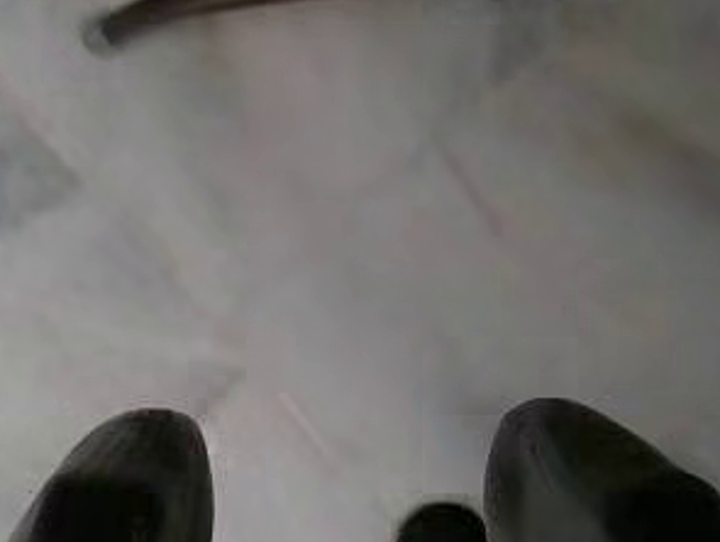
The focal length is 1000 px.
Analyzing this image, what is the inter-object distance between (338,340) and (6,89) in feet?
0.98

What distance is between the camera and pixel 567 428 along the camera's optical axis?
9.7 cm

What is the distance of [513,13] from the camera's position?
2.368 feet

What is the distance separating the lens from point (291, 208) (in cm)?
68.2

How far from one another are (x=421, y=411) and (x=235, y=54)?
280 mm

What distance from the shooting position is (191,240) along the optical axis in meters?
0.68

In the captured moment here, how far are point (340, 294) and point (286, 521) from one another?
6.13 inches

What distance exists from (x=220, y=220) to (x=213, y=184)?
2.7 centimetres

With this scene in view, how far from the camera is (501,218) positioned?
687 millimetres

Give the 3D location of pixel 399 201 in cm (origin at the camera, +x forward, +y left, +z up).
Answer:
(68.5, -2.5, 4.5)

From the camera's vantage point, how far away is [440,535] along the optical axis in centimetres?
62.3

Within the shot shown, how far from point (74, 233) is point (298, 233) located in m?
0.15

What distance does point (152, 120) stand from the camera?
0.69 meters

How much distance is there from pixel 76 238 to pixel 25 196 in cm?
4.8

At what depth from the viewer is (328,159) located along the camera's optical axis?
0.69m

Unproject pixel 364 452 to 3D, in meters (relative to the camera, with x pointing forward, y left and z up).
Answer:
(0.647, -0.003, -0.121)

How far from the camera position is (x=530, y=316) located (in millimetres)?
673

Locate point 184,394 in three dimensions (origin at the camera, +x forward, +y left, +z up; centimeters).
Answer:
(65.2, 11.8, -8.4)
